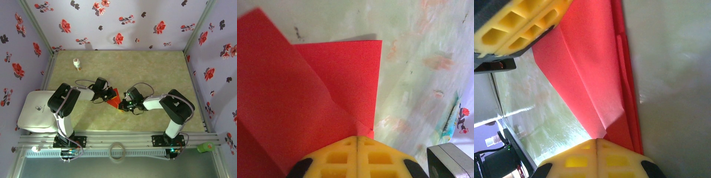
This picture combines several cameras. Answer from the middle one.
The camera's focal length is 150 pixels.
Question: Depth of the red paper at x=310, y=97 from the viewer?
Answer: 6.0 centimetres.

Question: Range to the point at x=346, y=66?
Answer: 6.9 centimetres.

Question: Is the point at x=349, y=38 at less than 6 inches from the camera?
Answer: Yes.

